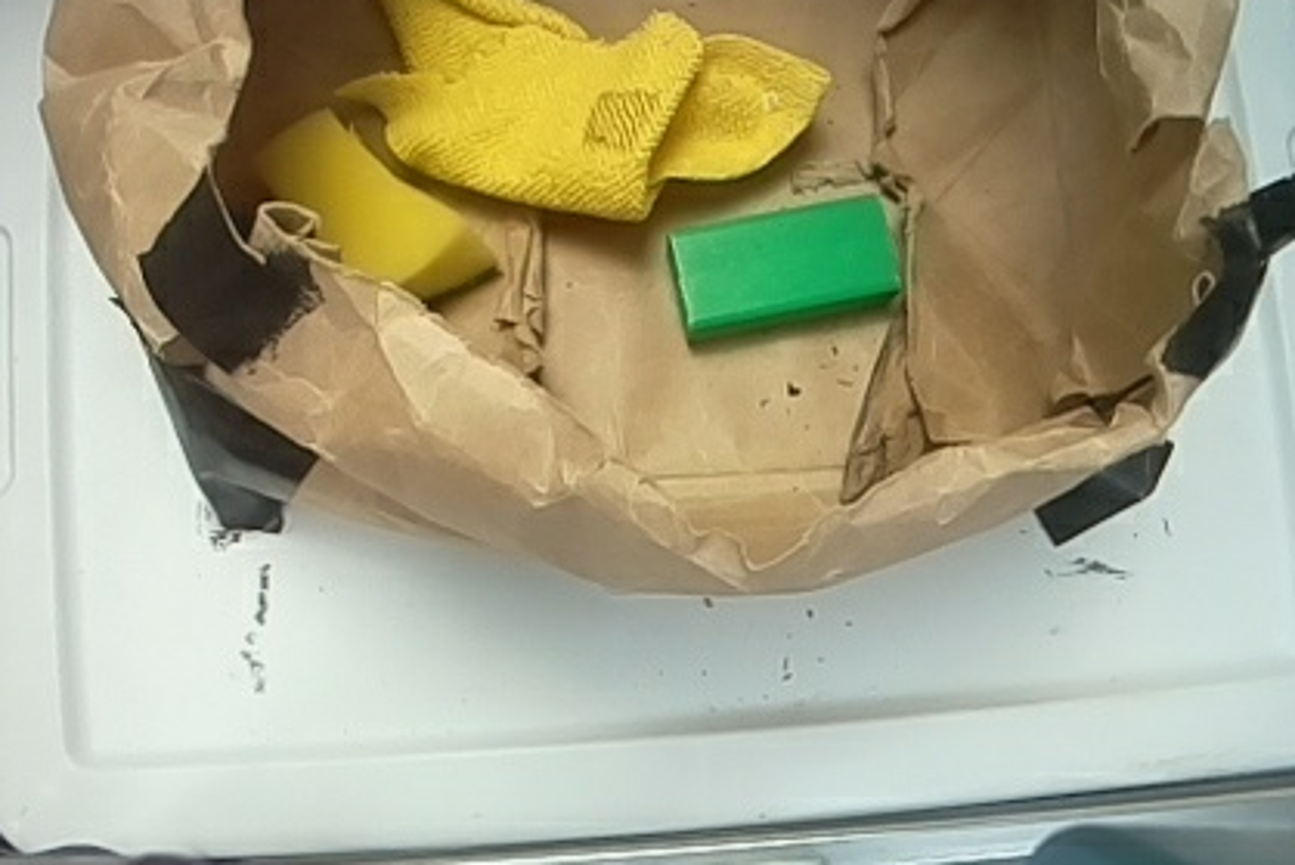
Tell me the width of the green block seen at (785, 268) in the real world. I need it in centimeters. Around 3.2 centimeters across.
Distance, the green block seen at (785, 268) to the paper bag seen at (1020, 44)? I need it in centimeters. That's roughly 10.6 centimeters.
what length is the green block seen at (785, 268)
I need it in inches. That's around 2.5 inches.
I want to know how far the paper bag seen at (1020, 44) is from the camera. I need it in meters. That's 0.300 meters.
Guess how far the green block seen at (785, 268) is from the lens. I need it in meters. Around 0.288 meters.
